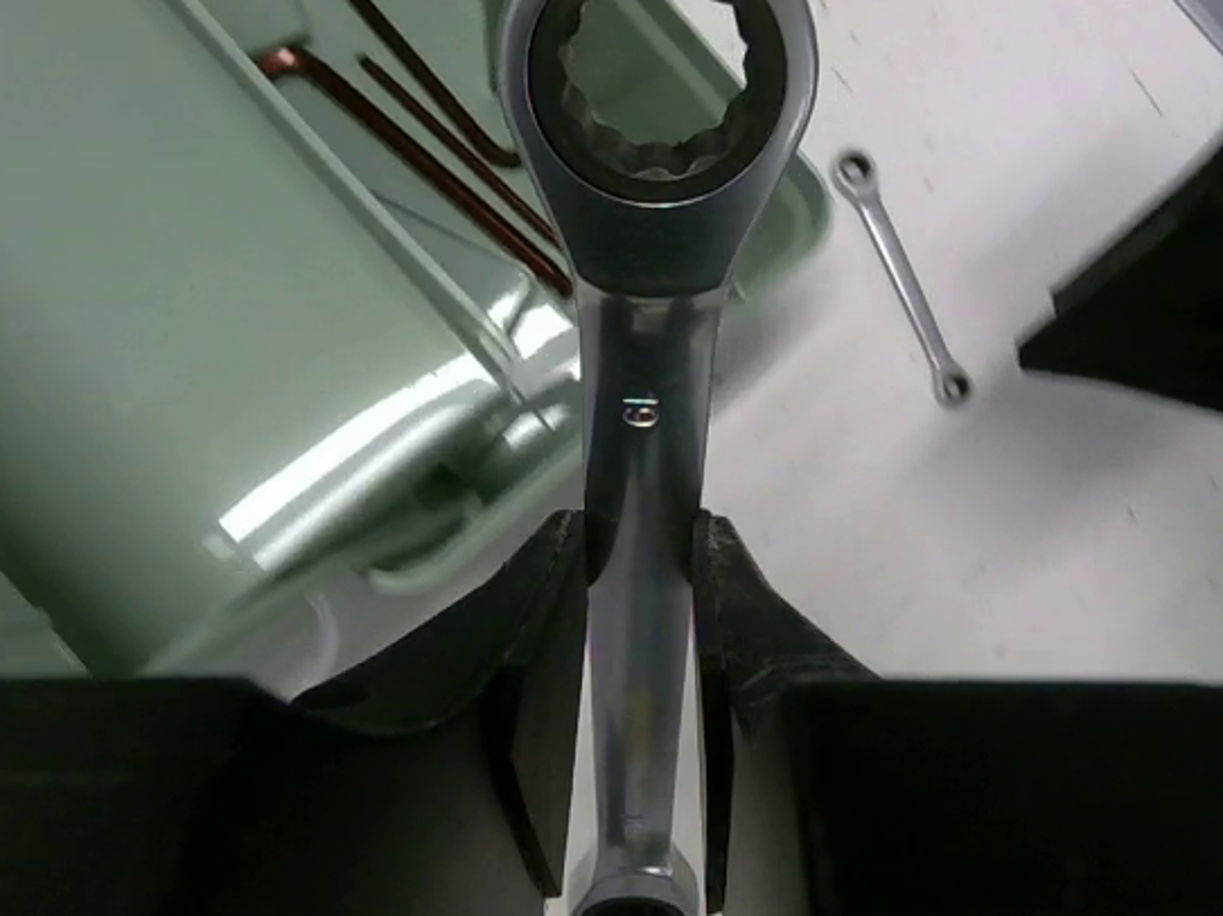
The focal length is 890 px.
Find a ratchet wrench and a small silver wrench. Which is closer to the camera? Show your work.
Ratchet wrench: pixel (653, 217), depth: about 10.9 cm
Small silver wrench: pixel (854, 172), depth: about 44.6 cm
Compare the depths: 10.9 < 44.6
Answer: ratchet wrench
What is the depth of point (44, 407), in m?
0.25
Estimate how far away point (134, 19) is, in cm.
27.1
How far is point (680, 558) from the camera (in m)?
0.12
